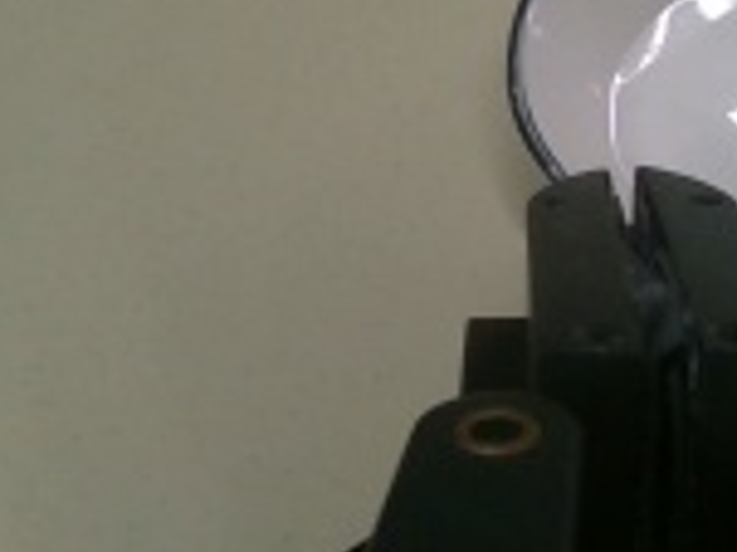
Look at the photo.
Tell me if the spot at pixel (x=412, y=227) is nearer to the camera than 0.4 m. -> yep
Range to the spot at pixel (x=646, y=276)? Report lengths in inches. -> Depth: 3.5 in.
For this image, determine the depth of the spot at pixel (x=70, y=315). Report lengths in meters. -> 0.172 m, roughly.
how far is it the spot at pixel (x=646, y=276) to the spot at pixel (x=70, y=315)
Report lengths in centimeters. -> Around 10.7 cm.
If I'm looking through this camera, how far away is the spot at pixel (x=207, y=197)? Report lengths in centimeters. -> Depth: 17.1 cm.
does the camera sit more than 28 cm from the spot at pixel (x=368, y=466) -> nope
